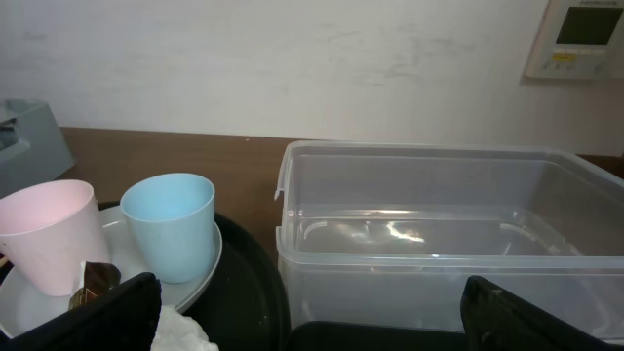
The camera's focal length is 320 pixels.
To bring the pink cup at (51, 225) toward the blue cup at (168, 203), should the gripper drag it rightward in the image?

Yes.

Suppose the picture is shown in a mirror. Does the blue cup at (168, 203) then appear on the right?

Yes.

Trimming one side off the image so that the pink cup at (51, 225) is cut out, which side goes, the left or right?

Left.

